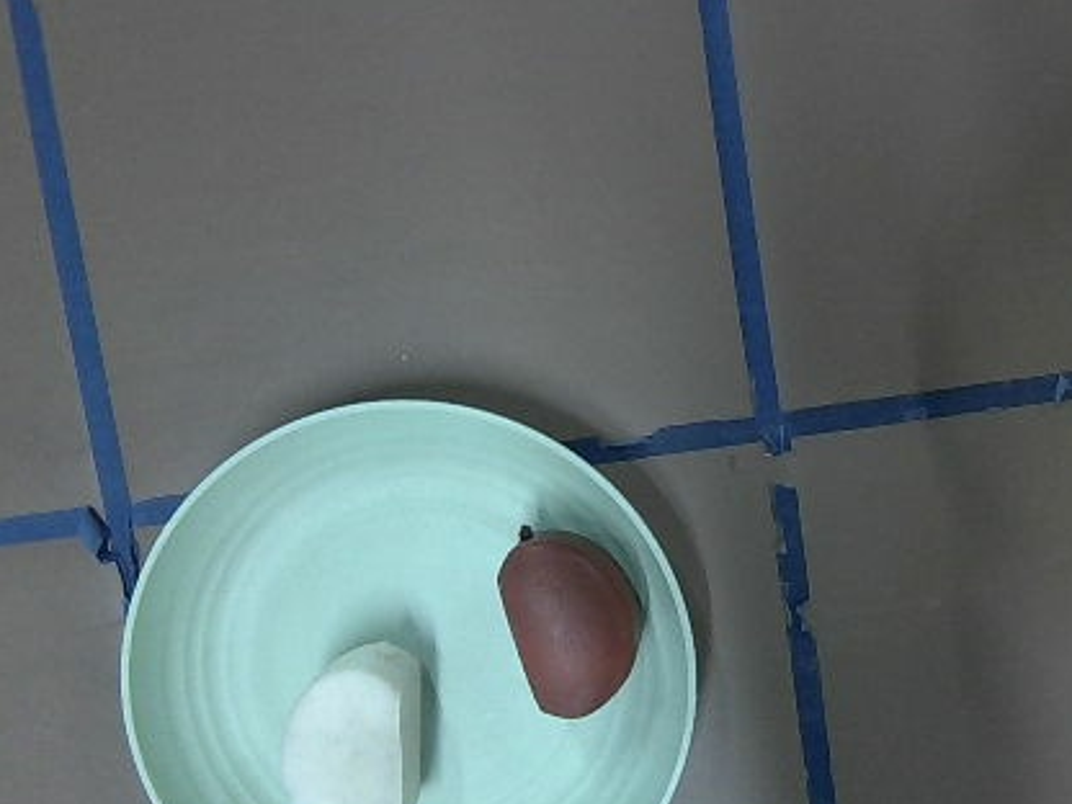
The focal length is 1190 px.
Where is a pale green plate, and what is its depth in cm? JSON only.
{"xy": [364, 526], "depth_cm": 43.8}
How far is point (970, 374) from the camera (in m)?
0.438
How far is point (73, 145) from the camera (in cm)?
42.9
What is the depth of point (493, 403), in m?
0.438
